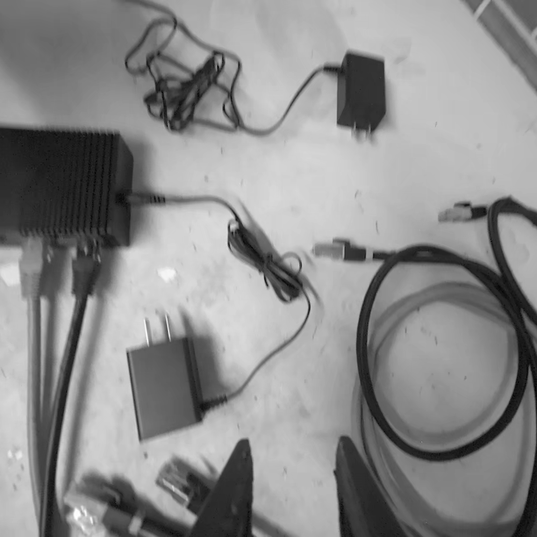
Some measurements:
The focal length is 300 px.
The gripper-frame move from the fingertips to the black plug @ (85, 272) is 12.4 centimeters to the left, 0.8 centimeters up and 10.8 centimeters forward.
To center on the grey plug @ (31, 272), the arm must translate left.
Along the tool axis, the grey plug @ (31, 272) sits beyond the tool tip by 10.4 centimeters.
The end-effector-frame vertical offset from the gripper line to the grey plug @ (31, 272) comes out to 1.0 centimeters up.
